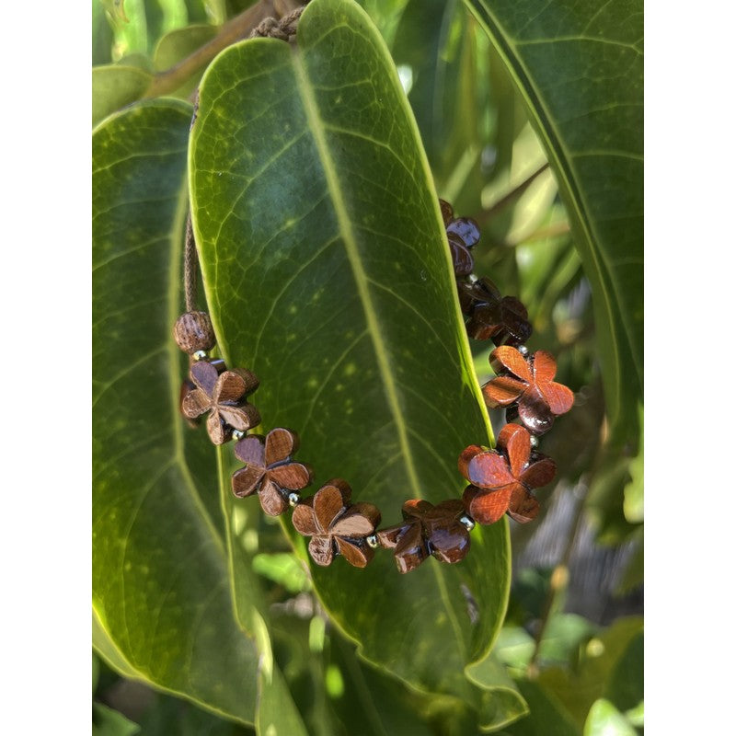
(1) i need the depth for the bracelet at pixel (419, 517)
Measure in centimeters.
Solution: 21.3 centimeters.
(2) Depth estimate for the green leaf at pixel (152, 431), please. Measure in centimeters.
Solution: About 24.5 centimeters.
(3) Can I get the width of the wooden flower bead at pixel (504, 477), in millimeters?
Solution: Best guess: 15 millimeters.
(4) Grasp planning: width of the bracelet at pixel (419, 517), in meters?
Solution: It measures about 0.062 meters.
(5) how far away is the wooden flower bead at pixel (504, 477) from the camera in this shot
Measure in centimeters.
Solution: Roughly 20.8 centimeters from the viewpoint.
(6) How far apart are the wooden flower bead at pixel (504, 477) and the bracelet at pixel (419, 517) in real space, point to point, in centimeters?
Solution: About 1.6 centimeters apart.
